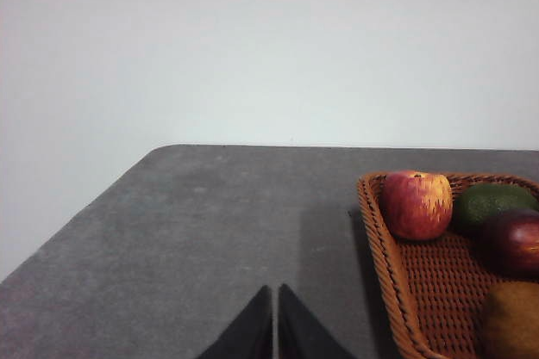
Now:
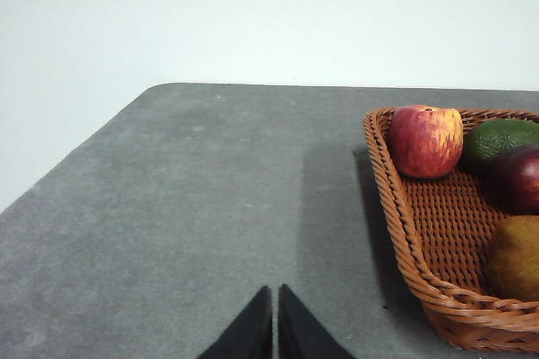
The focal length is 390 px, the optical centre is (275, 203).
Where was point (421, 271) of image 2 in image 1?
[414, 343]
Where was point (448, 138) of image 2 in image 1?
[438, 203]
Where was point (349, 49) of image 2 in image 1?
[343, 113]
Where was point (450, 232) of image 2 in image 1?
[444, 296]
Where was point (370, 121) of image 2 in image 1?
[363, 186]
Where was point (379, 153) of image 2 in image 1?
[372, 218]
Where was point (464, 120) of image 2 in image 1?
[452, 184]
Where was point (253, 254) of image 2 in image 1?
hidden
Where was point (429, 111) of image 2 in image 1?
[419, 177]
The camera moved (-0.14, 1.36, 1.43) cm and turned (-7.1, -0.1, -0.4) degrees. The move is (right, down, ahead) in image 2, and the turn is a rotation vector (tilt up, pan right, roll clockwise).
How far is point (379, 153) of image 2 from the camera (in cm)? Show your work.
In image 1: (372, 218)
Lens distortion: small
Corrected for the turn = (372, 218) rotated by (7.1, 0.1, 0.4) degrees = (373, 170)
Disparity in y = 170 - 153 = 17 px
Pixels from centre = 170 - 203 = -33 px
Depth = (focal length * move down - pixels from centre * move ahead) / disparity = (390 * 1.36 - (-33) * 1.43) / 17 = (530.4 - (-47.19)) / 17 = 577.59 / 17 = 34.0 cm
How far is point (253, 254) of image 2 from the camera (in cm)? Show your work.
In image 1: hidden, so can't triangulate
Depth by eye ≈ 31.6 cm
